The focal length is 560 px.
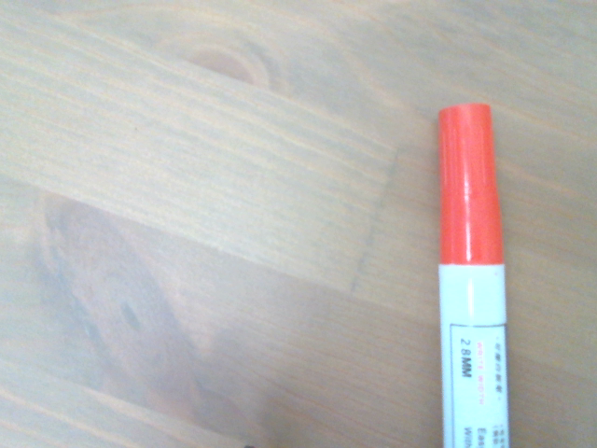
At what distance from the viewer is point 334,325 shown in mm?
155

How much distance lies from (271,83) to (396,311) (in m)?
0.072

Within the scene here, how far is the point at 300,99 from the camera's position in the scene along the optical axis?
15.8 cm

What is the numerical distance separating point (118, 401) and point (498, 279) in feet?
0.345

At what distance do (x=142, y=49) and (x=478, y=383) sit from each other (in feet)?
0.408

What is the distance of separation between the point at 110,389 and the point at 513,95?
0.448ft

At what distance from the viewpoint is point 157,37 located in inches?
6.23

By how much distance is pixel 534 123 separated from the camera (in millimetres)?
157

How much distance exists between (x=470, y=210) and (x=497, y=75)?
0.043m

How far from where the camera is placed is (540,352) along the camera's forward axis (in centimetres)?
15.5

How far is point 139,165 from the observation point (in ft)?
0.514

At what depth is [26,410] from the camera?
15.4 cm

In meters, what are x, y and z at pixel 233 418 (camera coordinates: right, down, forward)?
(-0.018, 0.054, 0.155)

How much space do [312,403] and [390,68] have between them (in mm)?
95

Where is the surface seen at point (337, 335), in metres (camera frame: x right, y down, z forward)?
(0.010, 0.032, 0.155)

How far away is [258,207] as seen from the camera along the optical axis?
0.513 feet

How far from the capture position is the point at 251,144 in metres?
0.157

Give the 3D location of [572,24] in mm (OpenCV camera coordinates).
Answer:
(76, -54, 159)
